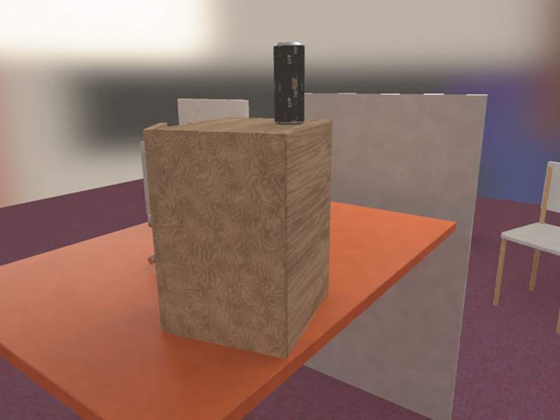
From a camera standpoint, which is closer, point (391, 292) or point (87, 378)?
point (87, 378)

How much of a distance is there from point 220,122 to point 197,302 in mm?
325

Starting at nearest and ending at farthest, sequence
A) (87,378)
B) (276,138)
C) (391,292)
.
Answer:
(276,138) → (87,378) → (391,292)

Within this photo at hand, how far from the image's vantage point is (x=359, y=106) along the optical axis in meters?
1.728

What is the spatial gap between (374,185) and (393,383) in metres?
0.852

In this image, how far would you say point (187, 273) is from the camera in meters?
0.766

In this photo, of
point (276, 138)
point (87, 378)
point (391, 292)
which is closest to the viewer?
point (276, 138)

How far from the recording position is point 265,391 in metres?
0.688

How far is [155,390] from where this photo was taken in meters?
0.665

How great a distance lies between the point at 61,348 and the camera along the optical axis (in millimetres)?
775

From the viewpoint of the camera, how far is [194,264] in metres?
0.757

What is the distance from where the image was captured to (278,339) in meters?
0.734

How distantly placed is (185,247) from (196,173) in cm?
13.1

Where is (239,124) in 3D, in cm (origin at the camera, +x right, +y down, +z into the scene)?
(-7.1, -15.2, 80.1)

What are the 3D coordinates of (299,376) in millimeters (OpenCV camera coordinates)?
(90, 781, 2123)

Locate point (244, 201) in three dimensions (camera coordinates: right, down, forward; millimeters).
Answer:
(-54, -13, 691)

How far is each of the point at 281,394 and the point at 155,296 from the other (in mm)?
1247

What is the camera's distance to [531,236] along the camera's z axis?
8.532ft

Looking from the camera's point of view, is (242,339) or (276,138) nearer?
(276,138)

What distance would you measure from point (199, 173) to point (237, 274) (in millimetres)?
173

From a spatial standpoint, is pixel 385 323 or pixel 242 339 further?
pixel 385 323

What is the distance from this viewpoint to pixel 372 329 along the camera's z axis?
75.61 inches

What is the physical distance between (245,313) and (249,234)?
14.1 centimetres
